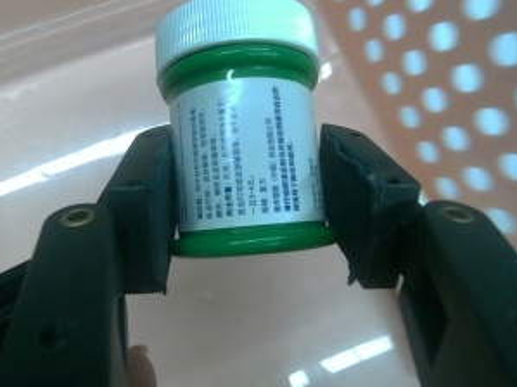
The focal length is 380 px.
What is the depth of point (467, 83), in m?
0.115
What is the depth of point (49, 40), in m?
0.162
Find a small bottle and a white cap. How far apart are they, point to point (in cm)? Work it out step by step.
Small bottle: pixel (237, 38), depth ~ 8.8 cm
White cap: pixel (239, 14), depth ~ 8.9 cm
Gap in the image plane ~ 0.6 cm
Depth gap = 8.9 - 8.8 = 0.1 cm
Total distance = sqrt(gap in the image plane**2 + depth gap**2) = sqrt(0.6**2 + 0.1**2) = 0.6 cm
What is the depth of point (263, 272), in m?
0.150
